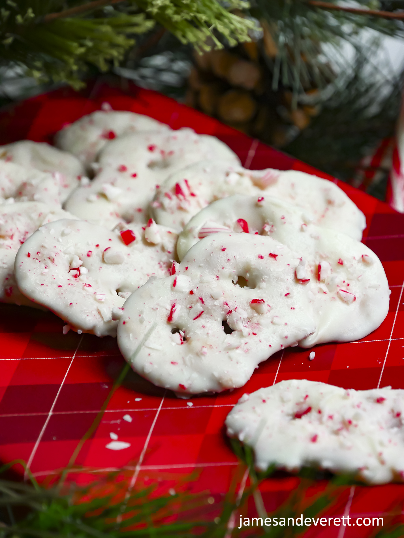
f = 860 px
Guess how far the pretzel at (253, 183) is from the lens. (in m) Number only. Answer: 0.296
